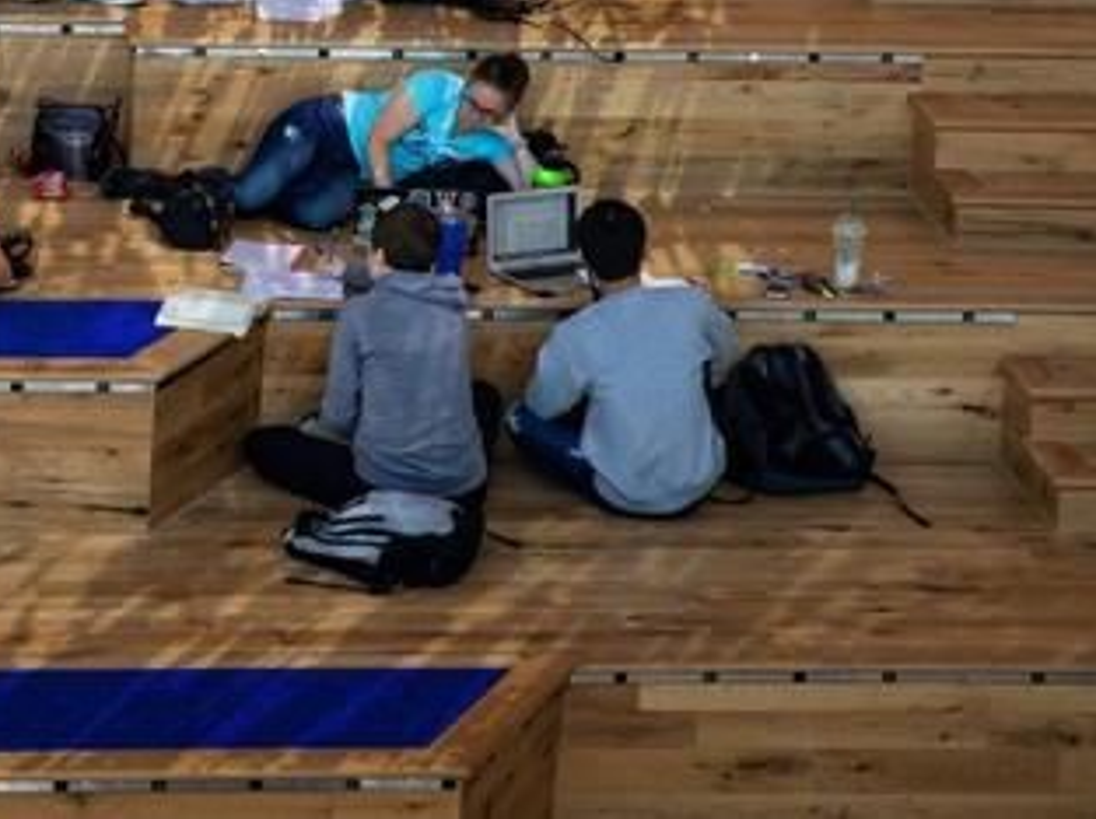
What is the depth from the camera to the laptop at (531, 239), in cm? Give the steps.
Opposite edges: (535, 188), (536, 290)
Physical size parallel to the image plane ≈ 25.9 cm
Size in the image = √((536 − 535)² + (290 − 188)²) = 102 px
Focal length ≈ 3750 px
Distance = focal length × physical size ÷ size in the image = 3750 × 25.9 ÷ 102 = 952.2 cm
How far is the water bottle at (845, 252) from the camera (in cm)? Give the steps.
Opposite edges: (851, 211), (845, 294)
Physical size parallel to the image plane ≈ 21.4 cm
Size in the image = √((851 − 845)² + (294 − 211)²) = 83 px
Distance = focal length × physical size ÷ size in the image = 3750 × 21.4 ÷ 83 = 966.9 cm
